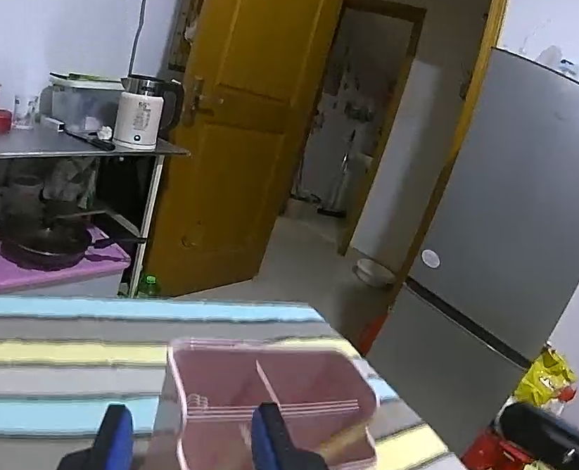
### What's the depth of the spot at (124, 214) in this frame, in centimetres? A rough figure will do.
The depth is 160 centimetres.

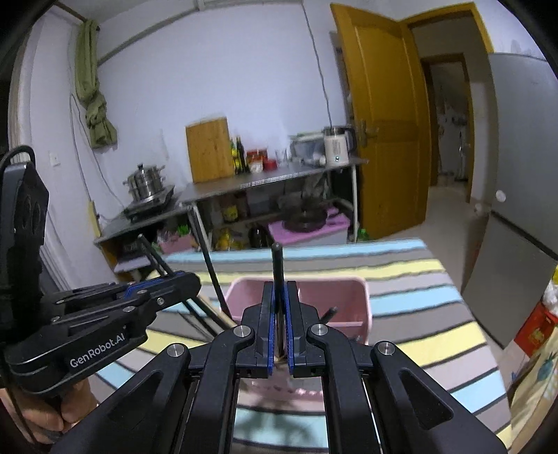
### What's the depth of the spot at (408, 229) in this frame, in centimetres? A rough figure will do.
The depth is 175 centimetres.

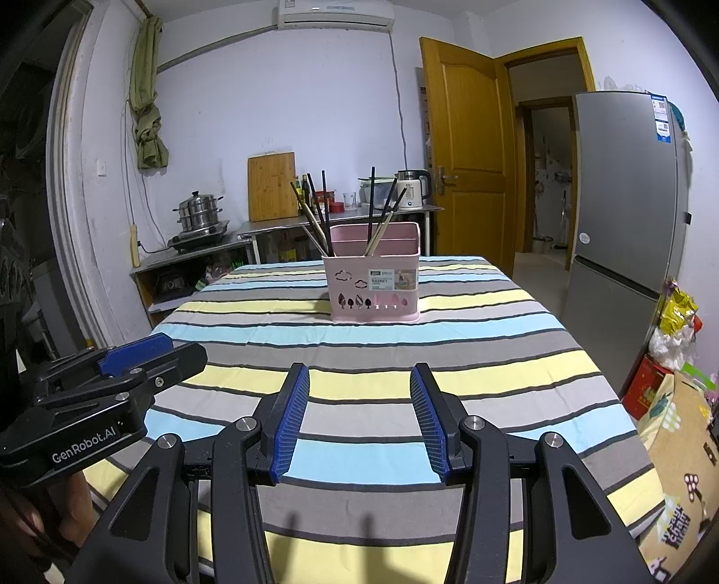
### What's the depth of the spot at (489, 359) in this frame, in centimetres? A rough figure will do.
The depth is 32 centimetres.

